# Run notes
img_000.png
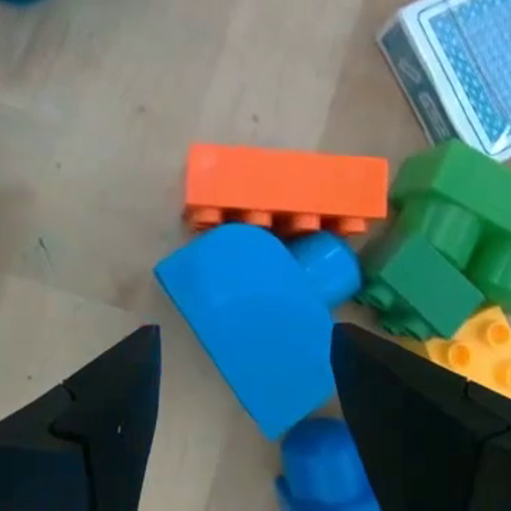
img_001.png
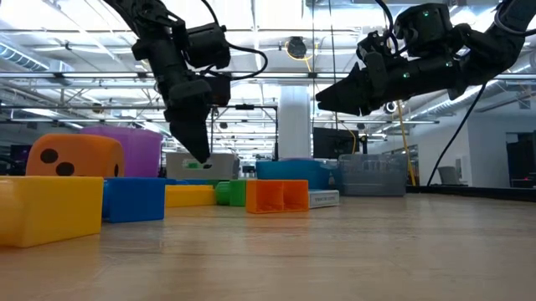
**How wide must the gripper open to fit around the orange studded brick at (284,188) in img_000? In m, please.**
0.027 m

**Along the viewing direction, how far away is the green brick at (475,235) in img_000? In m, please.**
0.154 m

